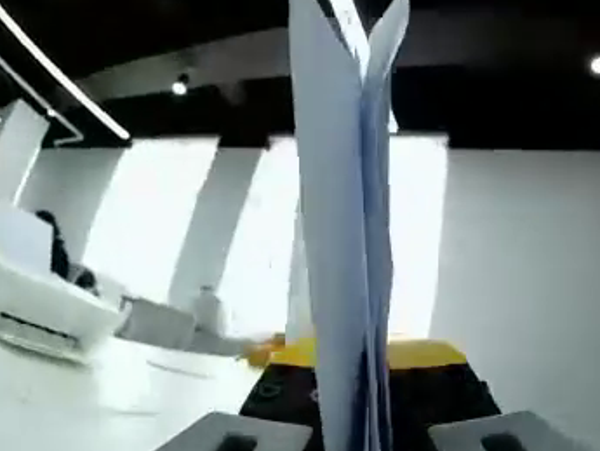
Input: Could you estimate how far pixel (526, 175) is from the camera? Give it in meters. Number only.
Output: 2.43
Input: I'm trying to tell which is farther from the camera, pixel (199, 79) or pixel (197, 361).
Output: pixel (199, 79)
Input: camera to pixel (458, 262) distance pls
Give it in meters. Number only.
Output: 2.44
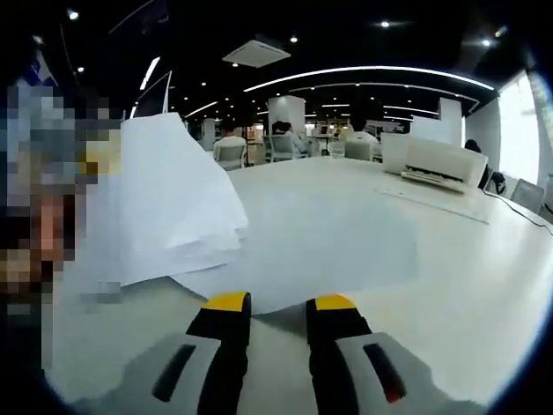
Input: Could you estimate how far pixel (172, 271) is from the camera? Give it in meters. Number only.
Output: 0.14
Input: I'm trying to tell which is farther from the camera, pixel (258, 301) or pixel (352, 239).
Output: pixel (352, 239)
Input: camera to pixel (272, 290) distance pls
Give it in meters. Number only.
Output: 0.13
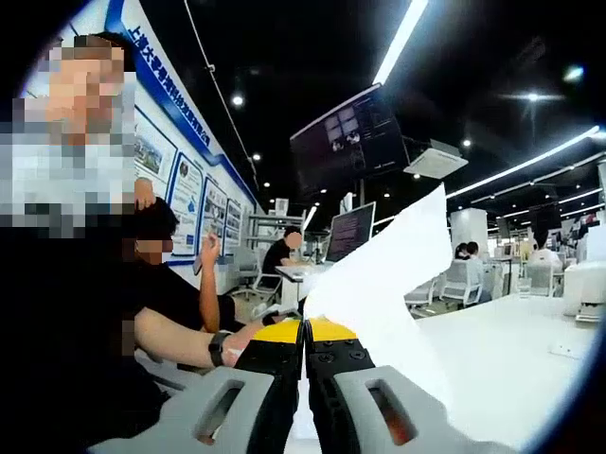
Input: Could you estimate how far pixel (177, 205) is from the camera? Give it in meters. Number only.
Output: 1.80
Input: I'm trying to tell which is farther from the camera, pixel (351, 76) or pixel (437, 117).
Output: pixel (437, 117)
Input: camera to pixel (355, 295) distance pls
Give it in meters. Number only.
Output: 0.12
